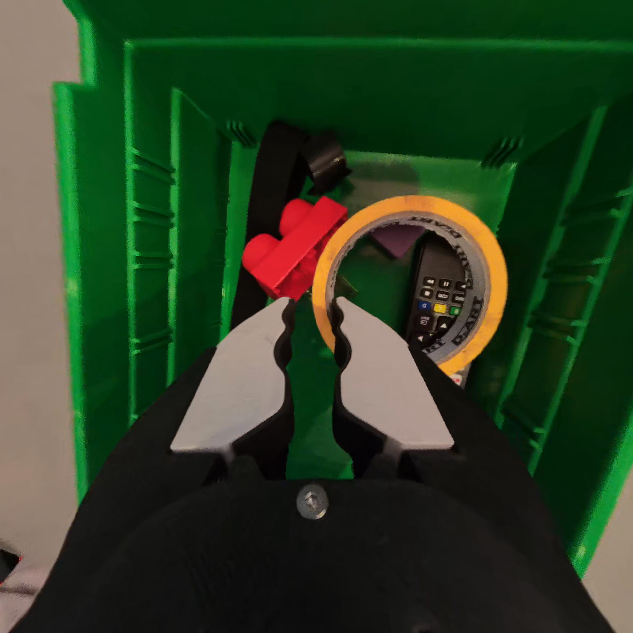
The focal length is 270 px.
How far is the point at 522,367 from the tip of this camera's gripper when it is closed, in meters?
0.108

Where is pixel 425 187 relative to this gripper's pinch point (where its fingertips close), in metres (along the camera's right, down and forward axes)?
(0.070, -0.075, 0.023)

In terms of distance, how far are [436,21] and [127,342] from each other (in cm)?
18.5

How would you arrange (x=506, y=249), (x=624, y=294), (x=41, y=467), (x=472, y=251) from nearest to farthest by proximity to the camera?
(x=624, y=294), (x=472, y=251), (x=506, y=249), (x=41, y=467)

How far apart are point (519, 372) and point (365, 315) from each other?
0.280 feet

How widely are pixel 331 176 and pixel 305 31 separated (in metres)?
0.062

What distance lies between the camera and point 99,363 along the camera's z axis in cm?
12.9

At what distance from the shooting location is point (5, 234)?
0.244m

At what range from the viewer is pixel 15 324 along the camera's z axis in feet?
0.861

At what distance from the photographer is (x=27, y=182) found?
9.01 inches

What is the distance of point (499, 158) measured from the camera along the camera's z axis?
5.89 inches

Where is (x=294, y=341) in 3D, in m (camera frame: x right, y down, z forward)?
(-0.017, 0.019, 0.200)

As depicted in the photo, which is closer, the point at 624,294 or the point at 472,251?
the point at 624,294

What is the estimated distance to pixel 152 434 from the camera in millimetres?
67

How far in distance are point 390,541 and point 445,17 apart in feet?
0.465

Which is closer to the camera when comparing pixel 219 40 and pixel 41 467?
pixel 219 40

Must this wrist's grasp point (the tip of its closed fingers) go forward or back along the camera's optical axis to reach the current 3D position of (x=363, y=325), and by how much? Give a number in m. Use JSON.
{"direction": "back", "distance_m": 0.039}

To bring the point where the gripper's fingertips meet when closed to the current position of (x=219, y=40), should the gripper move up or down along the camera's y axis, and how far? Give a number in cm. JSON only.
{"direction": "up", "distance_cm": 10.3}

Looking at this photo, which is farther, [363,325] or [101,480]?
[363,325]

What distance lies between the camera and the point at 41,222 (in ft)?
0.768

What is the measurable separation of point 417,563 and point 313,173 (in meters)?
0.157

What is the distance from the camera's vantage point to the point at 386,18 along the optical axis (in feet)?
0.289

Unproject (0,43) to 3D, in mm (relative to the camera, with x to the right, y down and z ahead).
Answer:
(-249, -215, 209)

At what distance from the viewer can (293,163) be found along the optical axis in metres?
0.148

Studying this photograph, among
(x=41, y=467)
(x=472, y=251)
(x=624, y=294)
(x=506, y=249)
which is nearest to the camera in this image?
(x=624, y=294)

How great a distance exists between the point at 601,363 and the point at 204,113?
0.223 m

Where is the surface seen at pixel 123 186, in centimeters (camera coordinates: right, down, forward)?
(-9.0, -6.0, 12.3)
